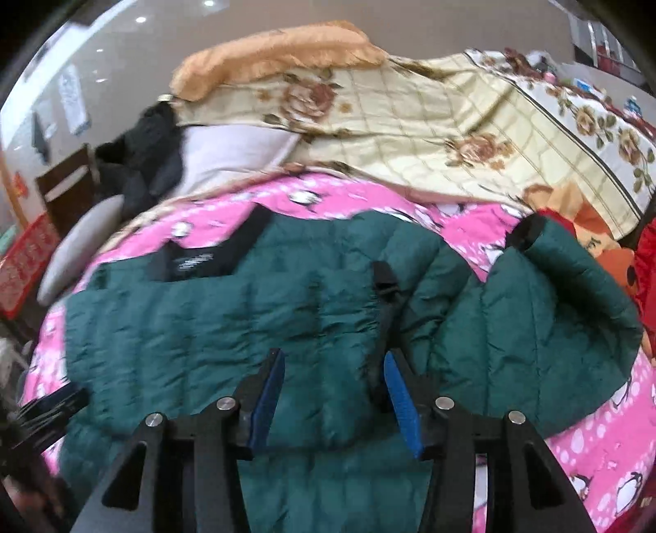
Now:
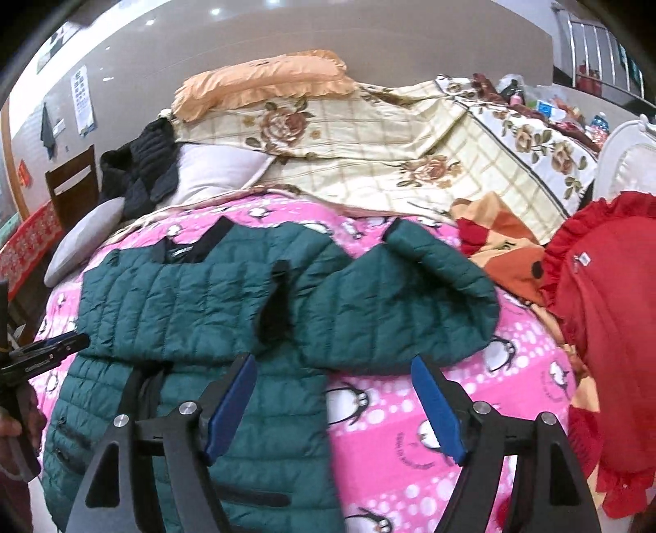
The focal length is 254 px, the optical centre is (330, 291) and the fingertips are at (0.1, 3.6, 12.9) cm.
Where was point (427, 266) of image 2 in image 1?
[581, 287]
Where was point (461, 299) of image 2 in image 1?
[594, 323]
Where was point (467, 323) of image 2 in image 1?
[607, 356]
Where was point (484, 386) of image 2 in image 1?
[611, 425]
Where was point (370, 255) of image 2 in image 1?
[512, 270]
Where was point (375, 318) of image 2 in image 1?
[538, 372]
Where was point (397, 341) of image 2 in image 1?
[558, 399]
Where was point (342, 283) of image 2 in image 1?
[490, 319]
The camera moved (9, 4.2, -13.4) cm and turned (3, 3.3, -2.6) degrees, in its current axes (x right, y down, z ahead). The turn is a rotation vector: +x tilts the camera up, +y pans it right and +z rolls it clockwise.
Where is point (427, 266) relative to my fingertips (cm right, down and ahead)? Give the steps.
Same point in image 1: (581, 287)
Lens distortion: too large to triangulate
Depth ~ 27.8 cm
Right of the camera ~ 11.2 cm
Down from the camera ~ -3.0 cm
Offset = (right, down, depth) - fingertips = (11.2, -3.0, 27.8) - (0.1, 3.6, 12.9) = (11.1, -6.6, 14.9) cm
Would closing now pinch that exact spot? no
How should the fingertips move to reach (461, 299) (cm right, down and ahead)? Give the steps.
Same point in image 1: (594, 323)
Lens distortion: too large to triangulate
Depth ~ 28.7 cm
Right of the camera ~ 16.4 cm
Down from the camera ~ 1.1 cm
Offset = (right, down, depth) - fingertips = (16.4, 1.1, 28.7) - (0.1, 3.6, 12.9) = (16.3, -2.5, 15.8) cm
Would closing now pinch that exact spot? no
